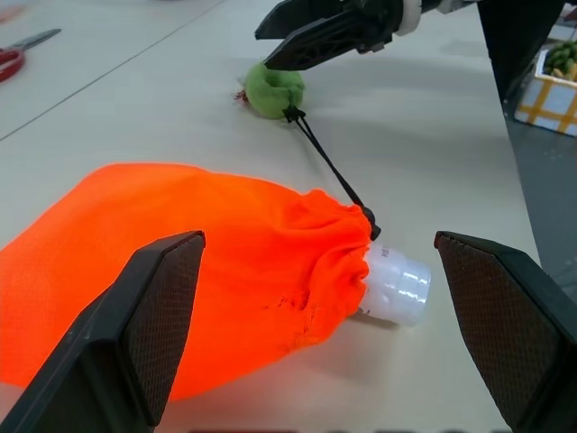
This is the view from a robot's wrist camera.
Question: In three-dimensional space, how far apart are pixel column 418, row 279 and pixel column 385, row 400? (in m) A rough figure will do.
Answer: ~0.05 m

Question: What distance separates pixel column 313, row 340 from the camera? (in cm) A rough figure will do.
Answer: Approximately 13 cm.

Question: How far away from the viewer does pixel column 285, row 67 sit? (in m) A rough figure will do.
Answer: Looks like 0.26 m.

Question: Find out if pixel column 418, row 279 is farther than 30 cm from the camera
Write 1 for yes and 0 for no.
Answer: 0

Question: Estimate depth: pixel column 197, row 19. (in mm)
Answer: It's 474 mm away.

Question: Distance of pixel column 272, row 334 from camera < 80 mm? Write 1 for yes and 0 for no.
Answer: 0

